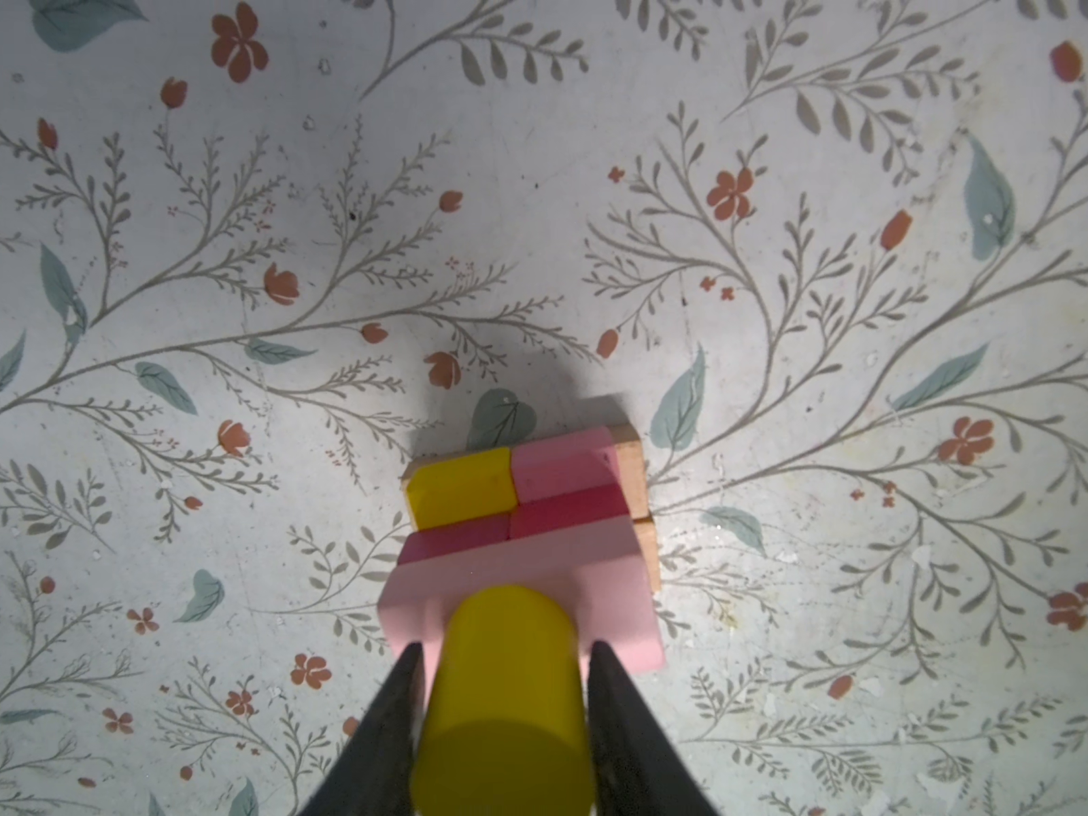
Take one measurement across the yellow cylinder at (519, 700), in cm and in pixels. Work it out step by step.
Real span ~ 2.6 cm
Opposite edges: (430, 700), (583, 700)
Span in the image = 583 - 430 = 153 px
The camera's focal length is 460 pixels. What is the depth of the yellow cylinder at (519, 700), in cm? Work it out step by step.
Depth = focal length * real span / span in the image = 460 * 2.6 / 153 = 7.8 cm
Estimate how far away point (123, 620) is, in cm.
18.2
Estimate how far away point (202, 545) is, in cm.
17.1
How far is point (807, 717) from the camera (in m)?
0.177
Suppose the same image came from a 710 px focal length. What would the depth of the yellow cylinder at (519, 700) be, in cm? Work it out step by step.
Depth = focal length * real span / span in the image = 710 * 2.6 / 153 = 12.1 cm
